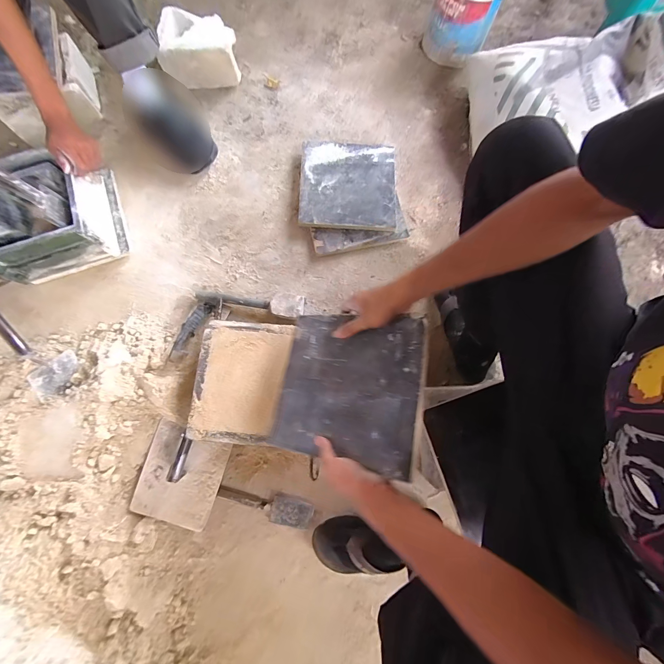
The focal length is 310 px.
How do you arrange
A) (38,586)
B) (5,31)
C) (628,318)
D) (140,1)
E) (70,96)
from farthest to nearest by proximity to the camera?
(140,1), (70,96), (38,586), (5,31), (628,318)

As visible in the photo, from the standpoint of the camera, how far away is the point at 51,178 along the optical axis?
25.61 inches

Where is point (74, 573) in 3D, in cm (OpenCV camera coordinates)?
(-50.3, 47.2, 60.3)

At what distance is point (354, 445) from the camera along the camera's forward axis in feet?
1.466

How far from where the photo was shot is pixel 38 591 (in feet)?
1.915

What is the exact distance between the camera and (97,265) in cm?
74.9

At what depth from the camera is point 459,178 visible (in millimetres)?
836

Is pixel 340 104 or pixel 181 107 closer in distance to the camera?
pixel 181 107

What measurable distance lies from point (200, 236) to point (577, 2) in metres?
1.461

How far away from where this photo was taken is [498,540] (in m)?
0.419

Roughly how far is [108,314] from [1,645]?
0.628 m

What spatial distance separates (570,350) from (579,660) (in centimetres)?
36.4

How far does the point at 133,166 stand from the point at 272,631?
3.746 feet

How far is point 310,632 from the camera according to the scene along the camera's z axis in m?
0.640

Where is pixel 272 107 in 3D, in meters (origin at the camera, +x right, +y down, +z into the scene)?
(-0.164, -0.620, 0.849)

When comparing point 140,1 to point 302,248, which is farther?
point 140,1

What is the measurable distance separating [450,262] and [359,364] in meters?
0.197

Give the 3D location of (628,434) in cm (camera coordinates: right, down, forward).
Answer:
(22.0, 7.6, 22.8)

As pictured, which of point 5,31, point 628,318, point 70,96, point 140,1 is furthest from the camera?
point 140,1

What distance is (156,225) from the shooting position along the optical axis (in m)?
0.778

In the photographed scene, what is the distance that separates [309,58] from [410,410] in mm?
993

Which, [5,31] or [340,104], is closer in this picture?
[5,31]

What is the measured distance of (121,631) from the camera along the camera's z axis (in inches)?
24.06
